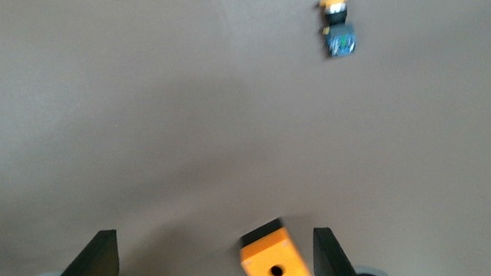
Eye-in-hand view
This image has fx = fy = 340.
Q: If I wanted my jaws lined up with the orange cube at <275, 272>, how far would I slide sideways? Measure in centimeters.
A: Something like 7 cm right.
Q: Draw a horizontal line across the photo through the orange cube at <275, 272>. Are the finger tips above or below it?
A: In the photo, the finger tips are above the orange cube at <275, 272>.
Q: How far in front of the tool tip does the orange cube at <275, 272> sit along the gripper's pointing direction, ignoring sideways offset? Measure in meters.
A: 0.31 m or so.
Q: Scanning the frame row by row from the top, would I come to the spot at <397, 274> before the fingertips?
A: No.
